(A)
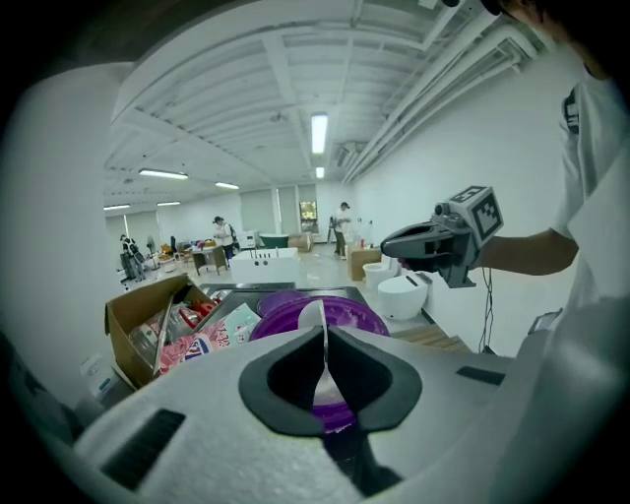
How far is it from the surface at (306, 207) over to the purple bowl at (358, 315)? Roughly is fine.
17 feet
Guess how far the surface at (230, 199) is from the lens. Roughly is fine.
15 feet
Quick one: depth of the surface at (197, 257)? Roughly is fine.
12 feet
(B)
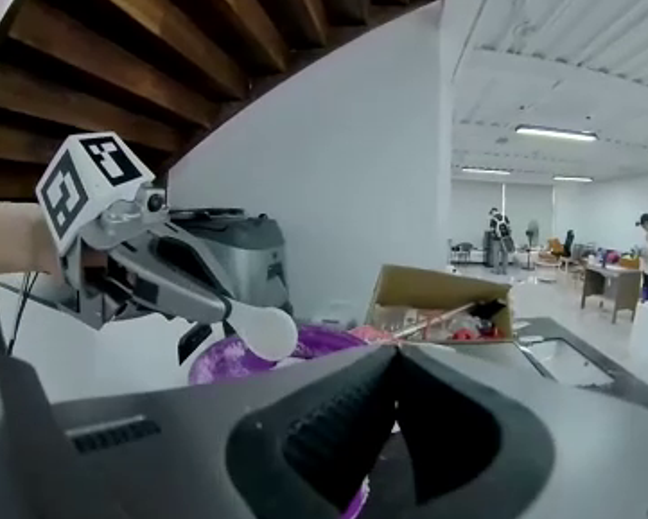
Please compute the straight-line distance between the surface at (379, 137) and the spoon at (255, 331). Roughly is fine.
5 feet
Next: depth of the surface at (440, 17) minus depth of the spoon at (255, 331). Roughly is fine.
3 feet
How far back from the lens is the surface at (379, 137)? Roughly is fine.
5 feet
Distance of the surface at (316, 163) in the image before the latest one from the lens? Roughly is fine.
12 feet
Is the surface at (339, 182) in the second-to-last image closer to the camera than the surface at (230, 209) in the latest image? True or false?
false
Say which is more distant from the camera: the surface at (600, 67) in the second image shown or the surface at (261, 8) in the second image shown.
the surface at (600, 67) in the second image shown
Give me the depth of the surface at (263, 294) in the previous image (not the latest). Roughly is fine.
2 feet
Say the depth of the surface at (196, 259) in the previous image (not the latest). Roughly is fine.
12 feet
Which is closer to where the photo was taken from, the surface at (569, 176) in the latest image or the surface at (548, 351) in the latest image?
the surface at (548, 351) in the latest image
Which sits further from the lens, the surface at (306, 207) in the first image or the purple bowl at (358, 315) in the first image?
the surface at (306, 207) in the first image
